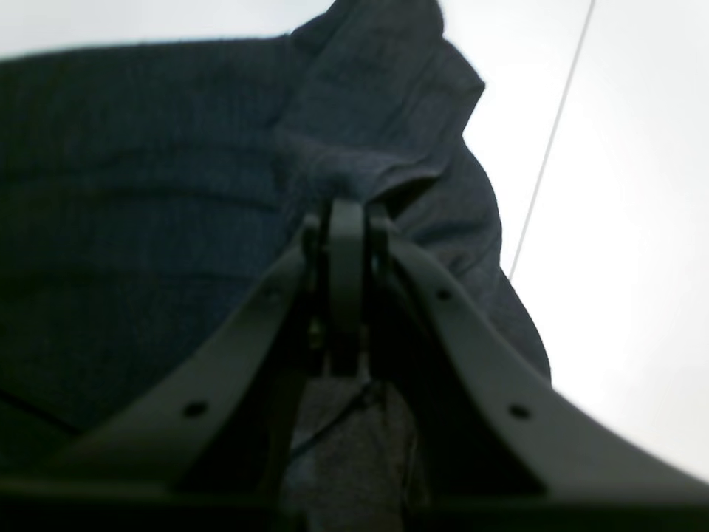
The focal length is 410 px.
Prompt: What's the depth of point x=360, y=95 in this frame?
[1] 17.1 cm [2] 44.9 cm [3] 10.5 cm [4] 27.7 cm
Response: 1

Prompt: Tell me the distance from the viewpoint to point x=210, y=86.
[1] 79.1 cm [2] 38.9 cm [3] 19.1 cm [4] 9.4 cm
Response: 3

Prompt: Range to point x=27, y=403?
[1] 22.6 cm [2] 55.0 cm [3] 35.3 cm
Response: 1

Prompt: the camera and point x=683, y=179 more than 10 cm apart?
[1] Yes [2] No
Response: 1

